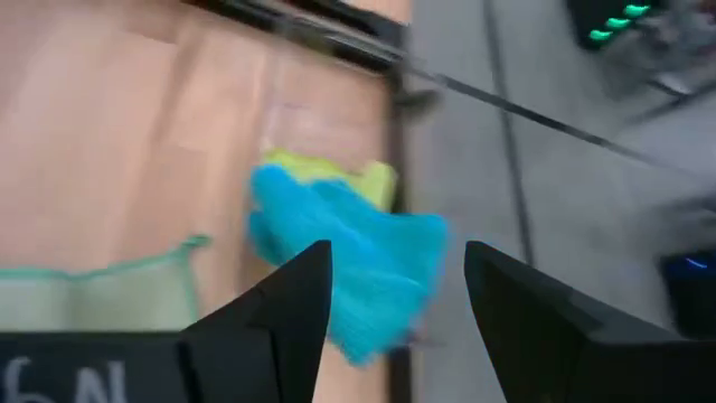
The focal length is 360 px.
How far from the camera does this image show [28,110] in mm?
281

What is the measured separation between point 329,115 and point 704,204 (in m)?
2.912

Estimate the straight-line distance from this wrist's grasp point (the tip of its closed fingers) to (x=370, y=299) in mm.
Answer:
137

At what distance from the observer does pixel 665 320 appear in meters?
2.010

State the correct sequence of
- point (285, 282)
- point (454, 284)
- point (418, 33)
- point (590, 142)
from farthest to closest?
point (590, 142)
point (418, 33)
point (454, 284)
point (285, 282)

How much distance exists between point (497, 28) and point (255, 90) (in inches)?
91.32

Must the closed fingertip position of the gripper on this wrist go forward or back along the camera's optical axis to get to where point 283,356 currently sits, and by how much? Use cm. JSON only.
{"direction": "back", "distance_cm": 4.2}

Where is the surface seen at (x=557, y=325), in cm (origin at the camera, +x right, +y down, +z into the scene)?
(3.6, 2.2, 6.4)

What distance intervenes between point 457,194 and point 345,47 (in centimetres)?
129.4

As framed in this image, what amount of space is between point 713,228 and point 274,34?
3346 millimetres

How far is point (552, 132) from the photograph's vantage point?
83.67 inches

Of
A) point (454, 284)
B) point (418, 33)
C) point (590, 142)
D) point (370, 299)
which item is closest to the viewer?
point (370, 299)

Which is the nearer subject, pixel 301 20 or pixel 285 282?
pixel 285 282

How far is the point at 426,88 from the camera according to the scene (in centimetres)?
43.4

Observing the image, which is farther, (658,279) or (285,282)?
(658,279)

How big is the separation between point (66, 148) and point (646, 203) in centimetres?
295.9

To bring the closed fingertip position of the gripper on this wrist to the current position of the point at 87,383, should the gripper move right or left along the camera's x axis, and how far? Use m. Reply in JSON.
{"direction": "left", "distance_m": 0.036}

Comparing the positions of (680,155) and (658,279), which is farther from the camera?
(680,155)

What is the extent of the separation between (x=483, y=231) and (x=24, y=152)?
1.598 meters

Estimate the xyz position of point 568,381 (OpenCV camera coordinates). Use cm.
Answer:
(3.7, 3.1, 6.2)

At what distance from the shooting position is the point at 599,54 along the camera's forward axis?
9.128 feet

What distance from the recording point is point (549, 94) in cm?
226.1

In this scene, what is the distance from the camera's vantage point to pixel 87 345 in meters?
0.034

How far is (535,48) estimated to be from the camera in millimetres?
2374

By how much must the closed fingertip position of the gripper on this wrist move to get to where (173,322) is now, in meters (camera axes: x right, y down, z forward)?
(-0.151, 0.077, 0.167)

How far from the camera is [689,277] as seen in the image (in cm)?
204.5

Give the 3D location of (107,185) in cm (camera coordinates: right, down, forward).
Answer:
(-19.9, -1.1, 28.8)
